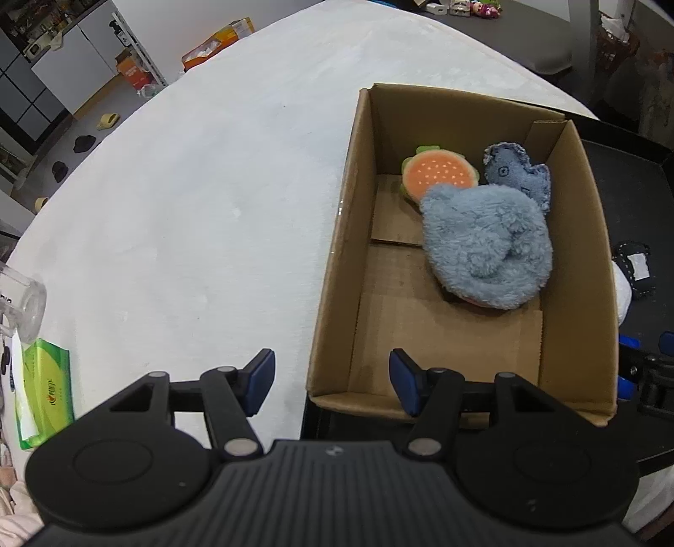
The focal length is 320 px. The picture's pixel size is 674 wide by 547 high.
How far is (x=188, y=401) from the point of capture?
87mm

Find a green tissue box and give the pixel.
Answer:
(42, 391)

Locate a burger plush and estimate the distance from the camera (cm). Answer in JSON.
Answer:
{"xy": [438, 172], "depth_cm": 19.9}

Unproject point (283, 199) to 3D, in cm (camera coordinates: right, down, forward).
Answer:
(-4.4, -7.3, 27.2)

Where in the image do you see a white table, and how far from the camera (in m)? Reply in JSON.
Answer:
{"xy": [189, 189], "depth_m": 0.309}

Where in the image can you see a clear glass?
(25, 303)

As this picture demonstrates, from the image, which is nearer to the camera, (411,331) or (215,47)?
(411,331)

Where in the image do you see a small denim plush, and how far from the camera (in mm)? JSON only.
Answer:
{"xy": [518, 172], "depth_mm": 180}

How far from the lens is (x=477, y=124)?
0.18 meters

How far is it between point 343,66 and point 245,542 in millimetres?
443

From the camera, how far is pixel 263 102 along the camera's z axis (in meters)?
0.34

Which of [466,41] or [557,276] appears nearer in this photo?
[557,276]

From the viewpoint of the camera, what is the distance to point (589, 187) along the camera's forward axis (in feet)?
0.42

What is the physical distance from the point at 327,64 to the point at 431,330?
36.5 cm

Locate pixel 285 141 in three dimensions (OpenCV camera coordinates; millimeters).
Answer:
(-49, -145, 302)

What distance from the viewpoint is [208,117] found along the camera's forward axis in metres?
0.36

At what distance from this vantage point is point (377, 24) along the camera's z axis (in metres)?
0.37

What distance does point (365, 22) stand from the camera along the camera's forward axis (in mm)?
380

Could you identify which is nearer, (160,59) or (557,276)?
(557,276)

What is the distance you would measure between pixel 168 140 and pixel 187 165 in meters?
0.09

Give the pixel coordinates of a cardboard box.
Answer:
[337, 235]

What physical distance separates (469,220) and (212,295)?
204 millimetres

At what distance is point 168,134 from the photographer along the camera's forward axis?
0.37 metres
